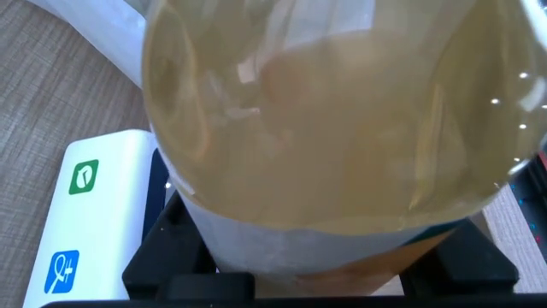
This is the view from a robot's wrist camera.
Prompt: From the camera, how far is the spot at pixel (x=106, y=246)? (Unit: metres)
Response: 0.127m

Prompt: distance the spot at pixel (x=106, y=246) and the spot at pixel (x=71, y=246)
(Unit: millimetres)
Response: 21mm

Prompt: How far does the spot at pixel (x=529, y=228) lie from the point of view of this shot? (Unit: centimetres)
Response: 21.2cm

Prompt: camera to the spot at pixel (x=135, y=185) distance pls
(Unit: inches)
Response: 5.5in

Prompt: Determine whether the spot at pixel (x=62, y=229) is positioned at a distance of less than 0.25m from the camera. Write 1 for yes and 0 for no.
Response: 1

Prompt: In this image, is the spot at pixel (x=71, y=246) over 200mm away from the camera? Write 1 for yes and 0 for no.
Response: 0

